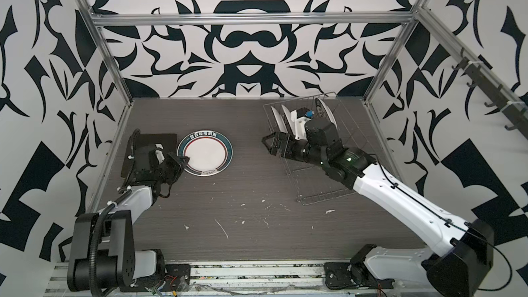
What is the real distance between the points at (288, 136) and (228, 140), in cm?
34.0
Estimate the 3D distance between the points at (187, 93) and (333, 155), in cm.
85.9
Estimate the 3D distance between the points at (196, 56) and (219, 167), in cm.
51.3
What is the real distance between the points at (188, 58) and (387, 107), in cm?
91.0
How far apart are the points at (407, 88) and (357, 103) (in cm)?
24.9
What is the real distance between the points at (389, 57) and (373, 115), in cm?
29.2
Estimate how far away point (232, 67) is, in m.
1.154
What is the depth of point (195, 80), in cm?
120.4
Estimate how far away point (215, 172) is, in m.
0.871
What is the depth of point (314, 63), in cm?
114.7
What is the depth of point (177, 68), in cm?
115.6
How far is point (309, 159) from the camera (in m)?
0.637
